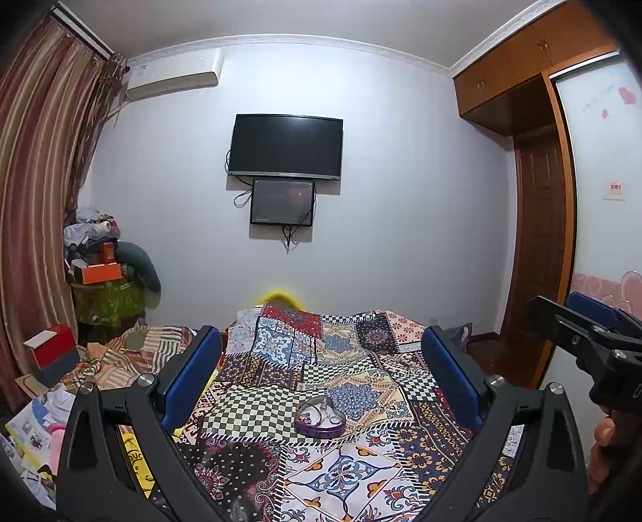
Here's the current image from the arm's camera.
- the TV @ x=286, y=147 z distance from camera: 1463 millimetres
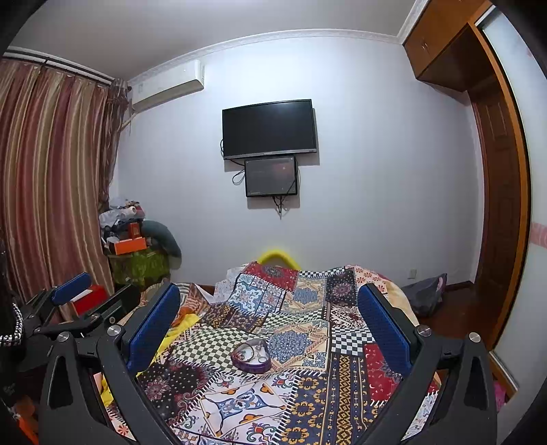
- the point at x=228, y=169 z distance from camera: 1680 millimetres
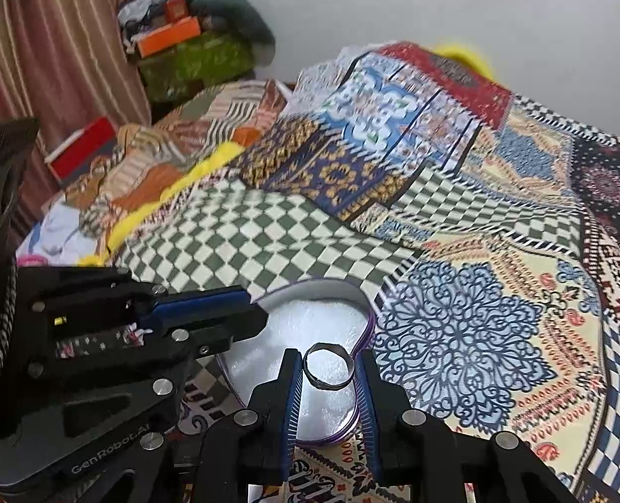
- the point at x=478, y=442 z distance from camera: 61 millimetres
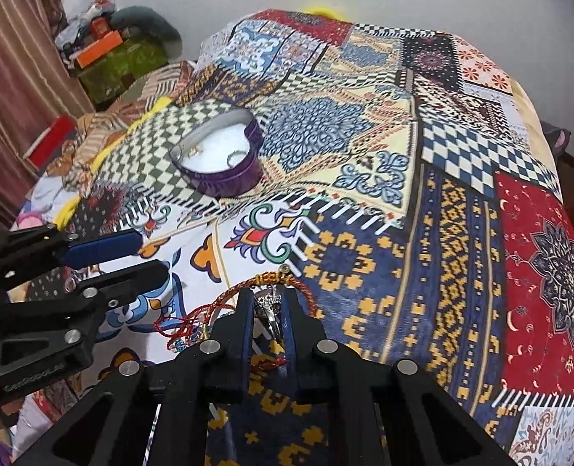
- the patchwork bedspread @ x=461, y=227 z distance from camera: 163 millimetres
